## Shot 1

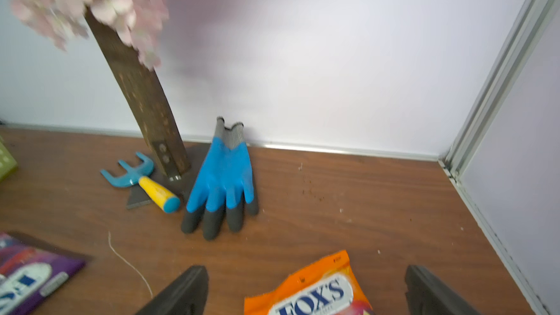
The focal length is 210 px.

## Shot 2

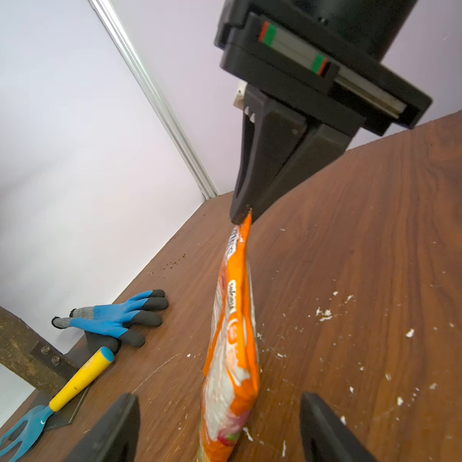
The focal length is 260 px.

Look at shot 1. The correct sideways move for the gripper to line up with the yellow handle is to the left.
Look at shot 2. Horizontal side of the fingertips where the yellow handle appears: left
